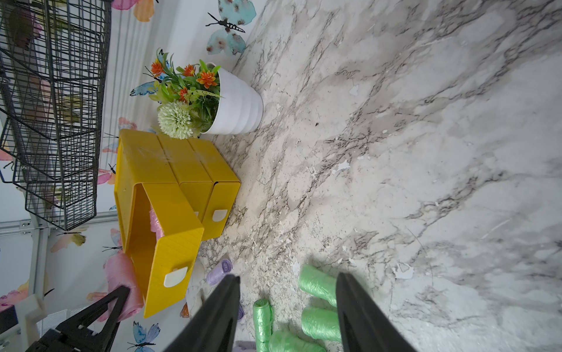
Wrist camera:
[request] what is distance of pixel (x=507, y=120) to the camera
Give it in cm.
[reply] 19.4 cm
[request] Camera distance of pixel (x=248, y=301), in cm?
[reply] 48.9 cm
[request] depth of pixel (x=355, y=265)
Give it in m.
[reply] 0.301 m
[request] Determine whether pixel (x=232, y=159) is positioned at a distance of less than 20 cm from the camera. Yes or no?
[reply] No
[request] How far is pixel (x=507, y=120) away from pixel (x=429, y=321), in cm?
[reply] 22.4 cm
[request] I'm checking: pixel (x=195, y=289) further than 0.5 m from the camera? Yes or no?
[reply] Yes
